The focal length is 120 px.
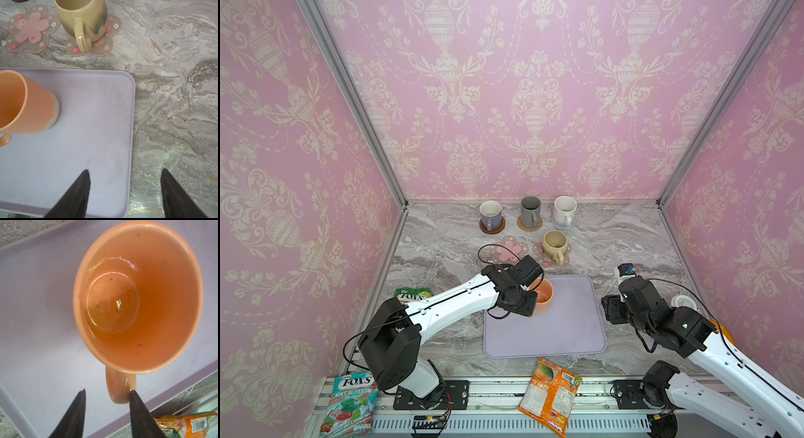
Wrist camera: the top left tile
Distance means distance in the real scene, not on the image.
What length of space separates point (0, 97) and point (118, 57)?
239mm

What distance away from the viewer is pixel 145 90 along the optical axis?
0.260 meters

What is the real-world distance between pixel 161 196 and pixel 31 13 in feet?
1.757

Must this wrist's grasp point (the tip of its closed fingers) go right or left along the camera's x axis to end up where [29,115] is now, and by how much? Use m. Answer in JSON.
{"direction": "left", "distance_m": 0.134}

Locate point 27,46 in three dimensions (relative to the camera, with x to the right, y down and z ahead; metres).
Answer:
(-0.213, -0.155, 0.351)

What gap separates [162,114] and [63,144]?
211 mm

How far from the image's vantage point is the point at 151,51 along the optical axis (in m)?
0.277

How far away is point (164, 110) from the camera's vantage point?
242mm

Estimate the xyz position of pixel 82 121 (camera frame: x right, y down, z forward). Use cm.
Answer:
(-5.4, 2.5, 27.1)

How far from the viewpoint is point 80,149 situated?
25.9 centimetres

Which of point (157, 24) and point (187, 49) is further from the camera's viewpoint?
point (157, 24)

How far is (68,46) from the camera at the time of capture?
32.5 cm

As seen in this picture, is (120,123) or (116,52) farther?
(116,52)

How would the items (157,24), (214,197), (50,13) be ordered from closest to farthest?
(214,197) → (157,24) → (50,13)

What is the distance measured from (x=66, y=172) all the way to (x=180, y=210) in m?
0.237

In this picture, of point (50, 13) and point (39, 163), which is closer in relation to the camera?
point (39, 163)

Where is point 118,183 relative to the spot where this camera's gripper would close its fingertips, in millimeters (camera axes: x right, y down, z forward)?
(9, 80, 134)

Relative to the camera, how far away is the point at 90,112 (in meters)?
0.272

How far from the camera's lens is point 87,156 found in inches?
9.95

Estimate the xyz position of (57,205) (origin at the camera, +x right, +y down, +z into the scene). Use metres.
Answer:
(-0.025, 0.046, 0.067)

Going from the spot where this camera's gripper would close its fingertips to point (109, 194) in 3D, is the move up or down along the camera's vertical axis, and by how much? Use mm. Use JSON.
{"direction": "down", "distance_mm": 98}

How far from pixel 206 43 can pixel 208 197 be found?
0.972ft

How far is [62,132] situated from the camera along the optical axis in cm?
27.5

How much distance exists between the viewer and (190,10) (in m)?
0.280

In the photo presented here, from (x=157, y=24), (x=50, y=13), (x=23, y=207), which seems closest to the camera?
(x=23, y=207)

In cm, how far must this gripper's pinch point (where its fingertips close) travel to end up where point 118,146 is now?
15.1

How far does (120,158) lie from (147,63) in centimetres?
20.3
